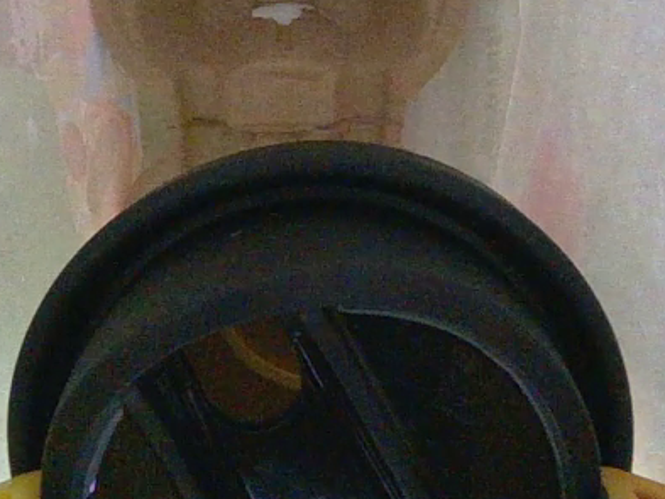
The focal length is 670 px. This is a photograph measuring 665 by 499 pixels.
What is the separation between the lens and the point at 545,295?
0.097 meters

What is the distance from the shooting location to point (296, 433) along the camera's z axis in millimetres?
88

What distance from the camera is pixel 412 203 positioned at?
0.302 feet

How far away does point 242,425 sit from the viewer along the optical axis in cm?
8.8

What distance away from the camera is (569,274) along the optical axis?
0.313 ft

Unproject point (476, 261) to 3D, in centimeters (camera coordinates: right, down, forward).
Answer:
(1.9, 0.2, 9.1)

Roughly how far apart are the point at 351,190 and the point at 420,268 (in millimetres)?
18

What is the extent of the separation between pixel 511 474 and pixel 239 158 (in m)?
0.055

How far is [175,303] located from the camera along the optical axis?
78mm

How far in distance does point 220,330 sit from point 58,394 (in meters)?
0.031

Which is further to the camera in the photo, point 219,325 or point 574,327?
point 574,327

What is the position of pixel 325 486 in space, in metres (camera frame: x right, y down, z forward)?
(-0.001, 0.032, 0.089)

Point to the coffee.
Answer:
(324,415)

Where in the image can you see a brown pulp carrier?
[276, 43]

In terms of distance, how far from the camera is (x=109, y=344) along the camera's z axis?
79 mm

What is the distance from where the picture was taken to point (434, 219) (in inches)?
3.64
